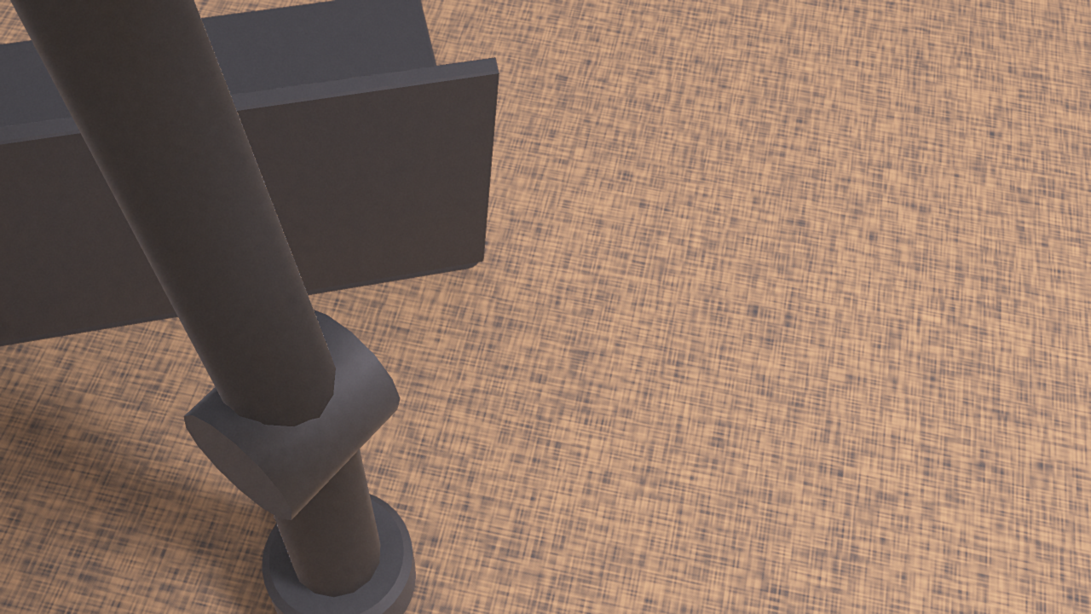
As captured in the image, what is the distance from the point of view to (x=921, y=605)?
609 mm

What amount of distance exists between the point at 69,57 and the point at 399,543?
0.335 meters

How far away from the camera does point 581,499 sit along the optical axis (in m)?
0.635

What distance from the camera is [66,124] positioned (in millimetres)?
488

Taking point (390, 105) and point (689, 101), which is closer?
point (390, 105)

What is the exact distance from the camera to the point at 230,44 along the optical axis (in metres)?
0.791

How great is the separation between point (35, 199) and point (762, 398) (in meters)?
0.384

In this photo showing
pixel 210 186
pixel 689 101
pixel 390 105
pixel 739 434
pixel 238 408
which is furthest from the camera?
pixel 689 101

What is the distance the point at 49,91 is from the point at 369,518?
402 mm

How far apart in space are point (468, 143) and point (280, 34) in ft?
0.946

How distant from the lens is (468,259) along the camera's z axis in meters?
0.700

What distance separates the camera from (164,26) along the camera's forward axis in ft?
0.994

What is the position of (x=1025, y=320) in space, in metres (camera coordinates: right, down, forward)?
(0.280, 0.008, 0.706)

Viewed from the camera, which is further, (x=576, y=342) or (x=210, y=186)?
(x=576, y=342)

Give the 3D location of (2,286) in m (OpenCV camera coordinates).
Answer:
(-0.270, -0.010, 0.604)

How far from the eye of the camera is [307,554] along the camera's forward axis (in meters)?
0.525

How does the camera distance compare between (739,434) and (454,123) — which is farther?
(739,434)

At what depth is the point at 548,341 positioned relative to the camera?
0.688 m

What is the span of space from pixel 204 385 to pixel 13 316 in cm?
10.5

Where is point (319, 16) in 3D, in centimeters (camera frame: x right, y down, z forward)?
(-15.1, -19.3, 80.8)

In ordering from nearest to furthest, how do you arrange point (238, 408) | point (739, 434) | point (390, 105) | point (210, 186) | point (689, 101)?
point (210, 186) < point (238, 408) < point (390, 105) < point (739, 434) < point (689, 101)

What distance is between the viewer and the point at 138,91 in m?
0.309

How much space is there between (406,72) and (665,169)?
28.5 centimetres
